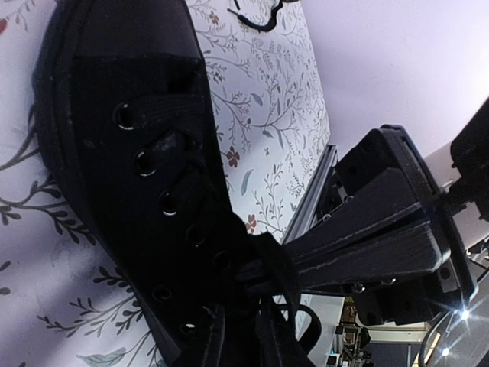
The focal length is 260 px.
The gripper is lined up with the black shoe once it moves 36 mm to the left and 72 mm up.
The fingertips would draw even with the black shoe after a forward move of 12 mm.
